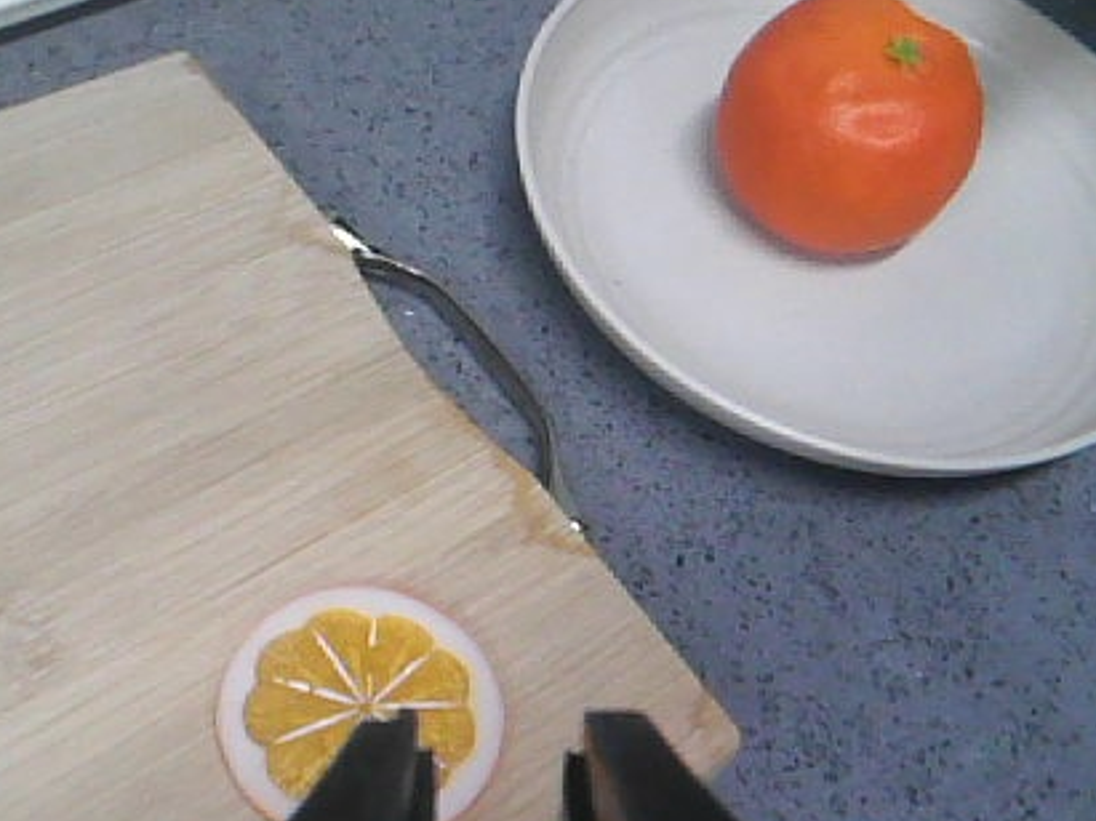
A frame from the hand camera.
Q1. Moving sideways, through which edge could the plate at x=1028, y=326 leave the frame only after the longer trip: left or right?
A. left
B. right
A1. A

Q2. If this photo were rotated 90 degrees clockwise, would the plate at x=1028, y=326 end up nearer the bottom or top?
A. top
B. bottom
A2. B

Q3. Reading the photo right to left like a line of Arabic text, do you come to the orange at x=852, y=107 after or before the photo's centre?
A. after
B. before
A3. B

